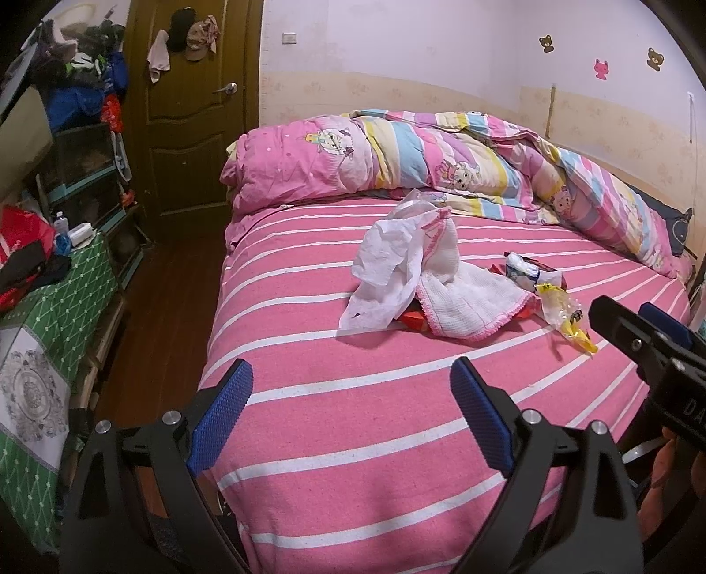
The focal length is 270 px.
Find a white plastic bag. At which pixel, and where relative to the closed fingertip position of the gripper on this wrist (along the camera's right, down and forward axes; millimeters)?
(383, 277), offset (33, -45, 144)

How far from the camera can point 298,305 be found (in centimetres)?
32.1

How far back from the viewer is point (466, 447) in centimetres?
18.6

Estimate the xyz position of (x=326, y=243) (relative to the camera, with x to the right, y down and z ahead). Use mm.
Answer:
(-40, -73, 447)

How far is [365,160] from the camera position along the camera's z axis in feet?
2.014

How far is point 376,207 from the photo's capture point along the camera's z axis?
0.627 m

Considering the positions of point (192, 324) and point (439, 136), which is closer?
point (439, 136)

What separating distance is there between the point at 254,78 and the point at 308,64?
13.06 inches

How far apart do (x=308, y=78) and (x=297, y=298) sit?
1584 mm

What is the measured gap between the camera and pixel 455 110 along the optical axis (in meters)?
1.574

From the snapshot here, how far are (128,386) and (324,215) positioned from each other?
2.964 feet

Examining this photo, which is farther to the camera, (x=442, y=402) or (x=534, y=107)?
(x=534, y=107)

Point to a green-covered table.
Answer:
(49, 318)

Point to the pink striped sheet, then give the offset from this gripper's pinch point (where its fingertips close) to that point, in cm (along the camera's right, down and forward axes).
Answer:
(353, 423), offset (0.2, 7.7, 7.4)

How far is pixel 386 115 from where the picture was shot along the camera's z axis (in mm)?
725

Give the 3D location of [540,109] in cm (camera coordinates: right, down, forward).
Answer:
(151.9, -142.9, 142.0)

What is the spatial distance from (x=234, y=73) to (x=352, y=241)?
57.70 inches

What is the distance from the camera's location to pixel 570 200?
63.4cm

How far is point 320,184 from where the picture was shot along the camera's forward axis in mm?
599

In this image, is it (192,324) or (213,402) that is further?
(192,324)
